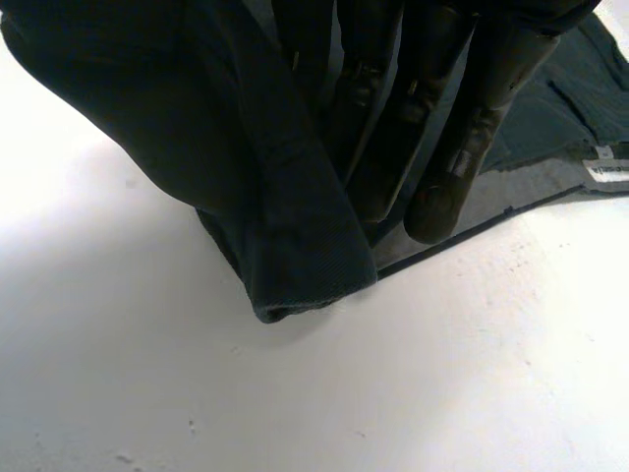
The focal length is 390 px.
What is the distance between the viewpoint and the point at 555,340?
176 mm

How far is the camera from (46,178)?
0.118 metres

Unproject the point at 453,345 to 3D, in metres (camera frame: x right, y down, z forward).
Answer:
(0.056, 0.044, 0.151)

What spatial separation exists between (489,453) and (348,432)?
2.28 inches

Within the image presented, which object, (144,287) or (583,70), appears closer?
(144,287)

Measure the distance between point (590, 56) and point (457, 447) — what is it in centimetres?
35.1

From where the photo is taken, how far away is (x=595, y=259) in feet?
0.709

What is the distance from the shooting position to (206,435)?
106 mm

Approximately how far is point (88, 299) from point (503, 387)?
0.153 m

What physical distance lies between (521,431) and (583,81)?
0.281 meters

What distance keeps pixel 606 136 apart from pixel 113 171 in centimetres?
31.8

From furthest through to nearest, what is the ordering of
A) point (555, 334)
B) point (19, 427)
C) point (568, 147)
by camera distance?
point (568, 147), point (555, 334), point (19, 427)

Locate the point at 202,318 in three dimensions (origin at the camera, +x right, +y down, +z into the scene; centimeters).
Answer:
(-3.3, 2.6, 11.8)

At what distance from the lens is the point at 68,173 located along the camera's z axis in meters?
0.121

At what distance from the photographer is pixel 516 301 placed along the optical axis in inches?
6.94

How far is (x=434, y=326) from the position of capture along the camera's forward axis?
15.1cm

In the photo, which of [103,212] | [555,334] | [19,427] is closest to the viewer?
[19,427]

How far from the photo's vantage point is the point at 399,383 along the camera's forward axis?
0.135 m

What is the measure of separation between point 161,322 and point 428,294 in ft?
0.332

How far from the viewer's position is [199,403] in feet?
0.357

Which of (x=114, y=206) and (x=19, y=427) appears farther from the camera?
(x=114, y=206)

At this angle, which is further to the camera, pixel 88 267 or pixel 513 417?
pixel 513 417

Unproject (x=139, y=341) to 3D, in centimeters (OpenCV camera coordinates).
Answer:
(-4.9, 3.1, 10.9)
